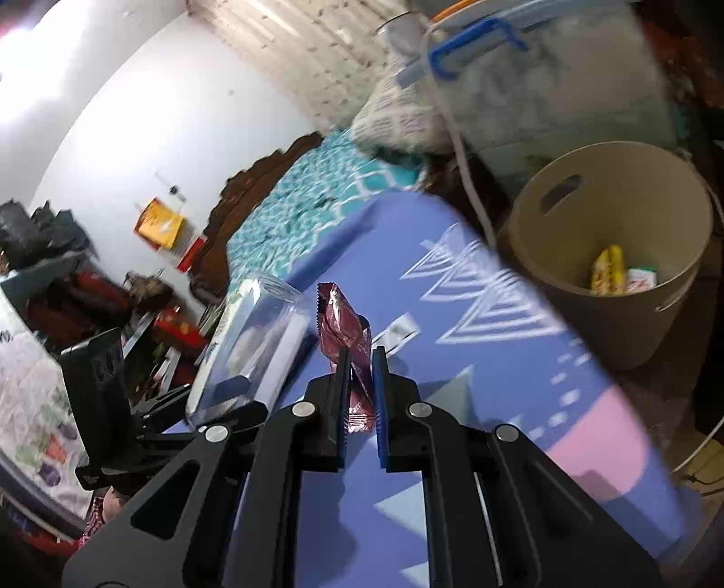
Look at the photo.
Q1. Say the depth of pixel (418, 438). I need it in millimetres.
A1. It's roughly 68 millimeters from the lens.

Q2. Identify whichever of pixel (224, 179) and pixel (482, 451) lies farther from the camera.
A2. Pixel (224, 179), I'd say.

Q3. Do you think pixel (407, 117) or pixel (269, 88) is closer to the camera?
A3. Should be pixel (407, 117).

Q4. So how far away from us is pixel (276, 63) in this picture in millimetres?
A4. 1603 millimeters.

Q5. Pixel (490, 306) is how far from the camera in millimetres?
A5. 184 millimeters, roughly.

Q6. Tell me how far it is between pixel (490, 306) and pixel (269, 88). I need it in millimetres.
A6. roughly 2693 millimeters

